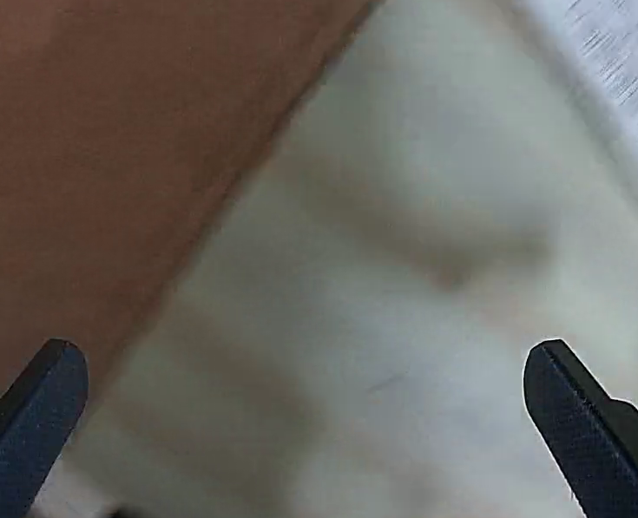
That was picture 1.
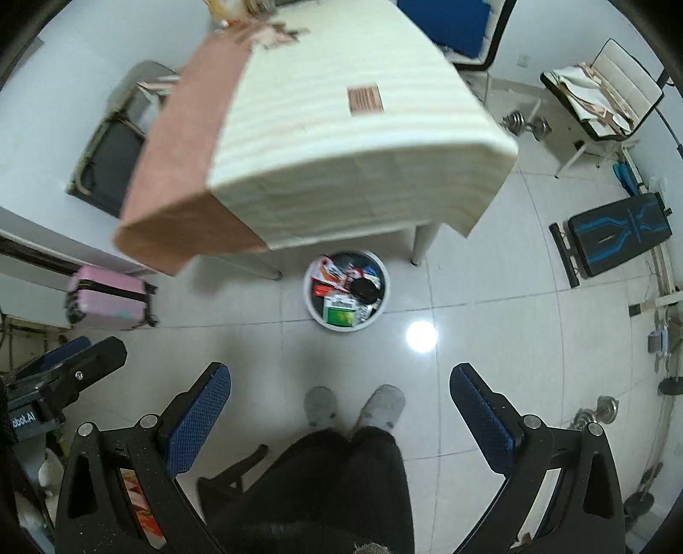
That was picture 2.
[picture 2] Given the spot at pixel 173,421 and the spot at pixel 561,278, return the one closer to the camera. The spot at pixel 173,421.
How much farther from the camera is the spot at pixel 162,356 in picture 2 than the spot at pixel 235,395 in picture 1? 0.931 metres.
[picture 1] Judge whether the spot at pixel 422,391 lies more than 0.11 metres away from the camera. Yep.
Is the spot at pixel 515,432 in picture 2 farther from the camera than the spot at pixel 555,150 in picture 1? Nope.
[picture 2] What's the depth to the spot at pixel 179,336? 1.126 metres.
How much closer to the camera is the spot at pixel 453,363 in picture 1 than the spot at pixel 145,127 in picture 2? 0.665 metres.
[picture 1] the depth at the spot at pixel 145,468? 0.200 metres.
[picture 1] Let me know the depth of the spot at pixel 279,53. 0.184 metres.
